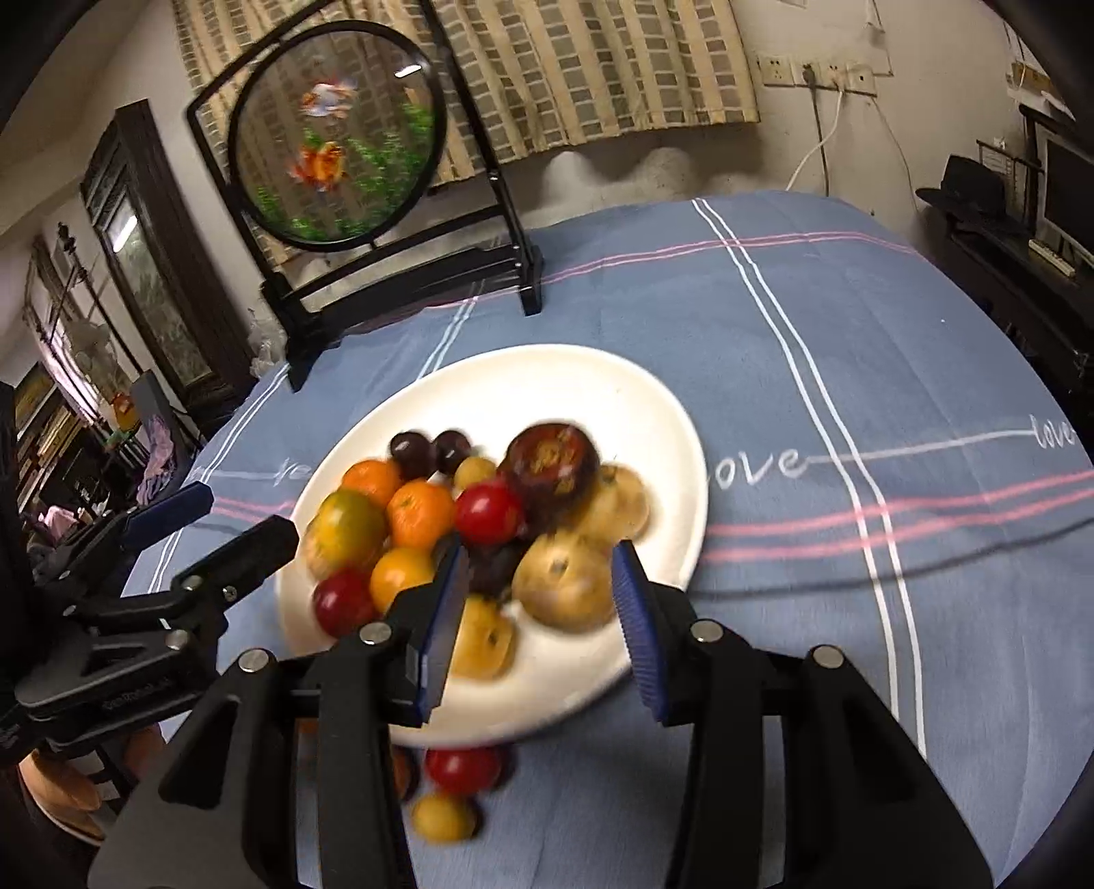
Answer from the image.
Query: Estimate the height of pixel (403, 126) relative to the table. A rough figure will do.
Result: Its height is 22 centimeters.
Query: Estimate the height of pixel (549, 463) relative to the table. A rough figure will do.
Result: It's 6 centimeters up.
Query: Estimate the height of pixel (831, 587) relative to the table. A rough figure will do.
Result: It's 0 centimeters up.
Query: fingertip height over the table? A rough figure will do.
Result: I'd estimate 7 centimeters.
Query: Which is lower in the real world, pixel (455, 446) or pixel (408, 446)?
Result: It's pixel (455, 446).
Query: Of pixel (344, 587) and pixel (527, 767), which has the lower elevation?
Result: Pixel (527, 767) is lower.
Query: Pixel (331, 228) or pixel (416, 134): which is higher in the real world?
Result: It's pixel (416, 134).
